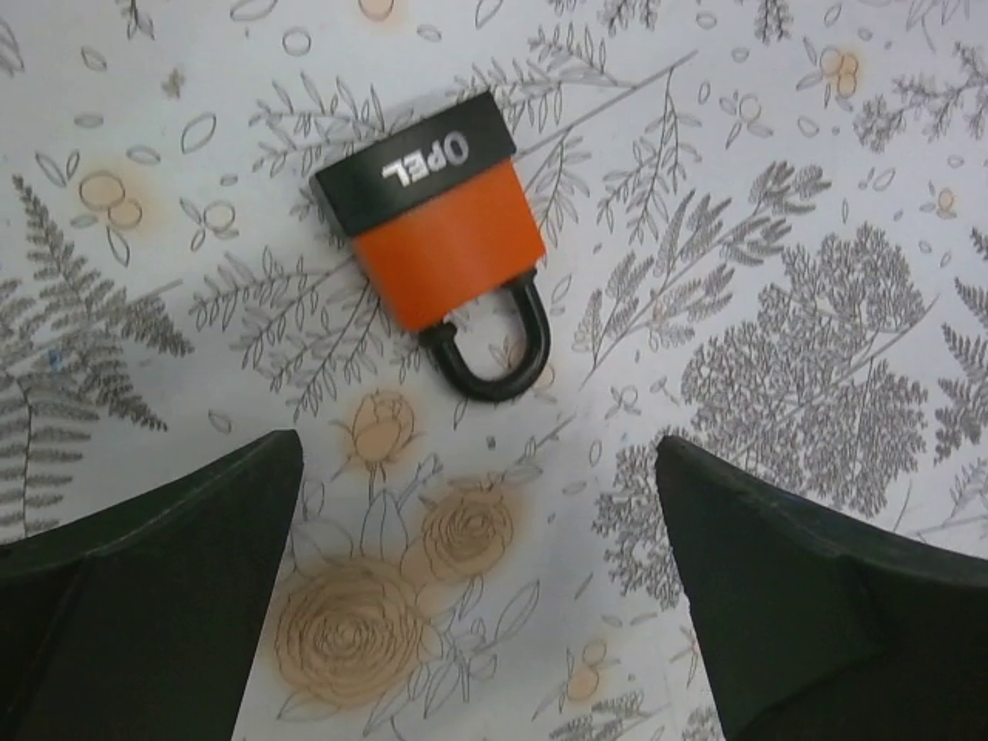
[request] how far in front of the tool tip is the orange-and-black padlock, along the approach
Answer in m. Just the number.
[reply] 0.033
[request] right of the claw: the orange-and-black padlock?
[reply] No.
